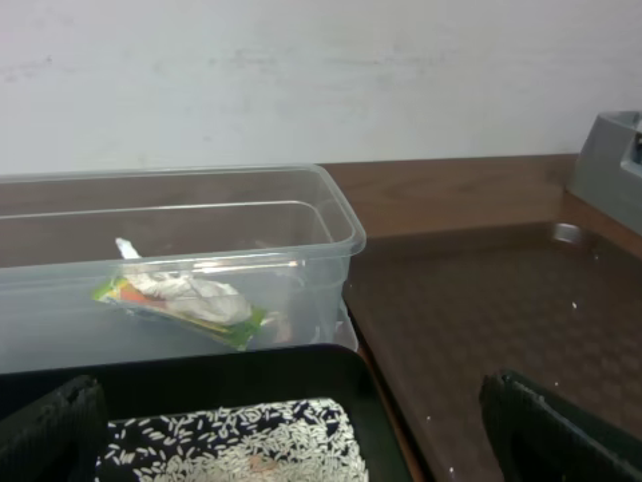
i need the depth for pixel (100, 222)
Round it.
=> Estimated at 34 centimeters.
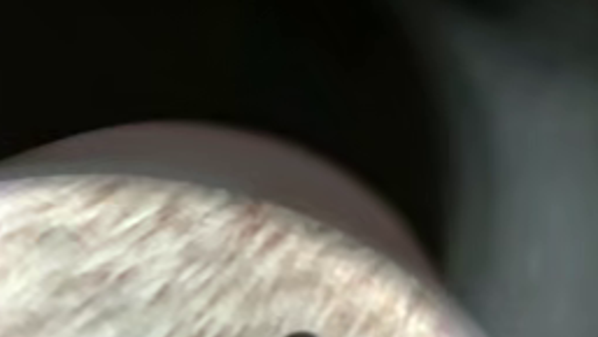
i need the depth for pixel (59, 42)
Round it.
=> Estimated at 14 centimeters.
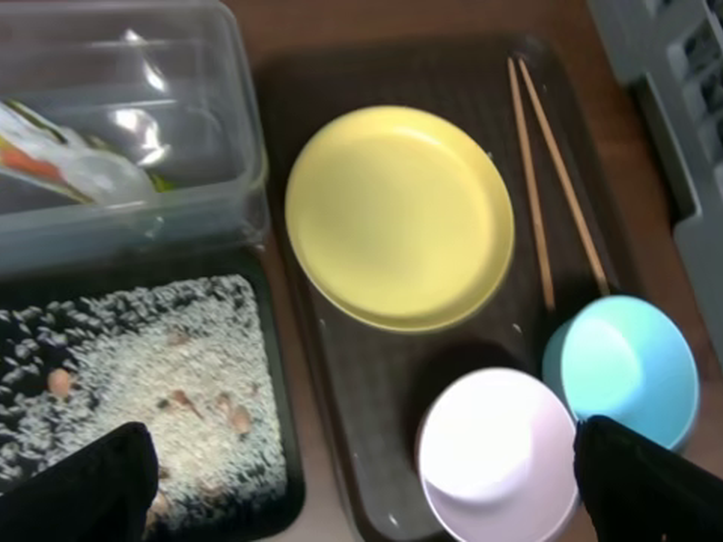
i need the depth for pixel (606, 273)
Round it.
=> Estimated at 43 centimeters.
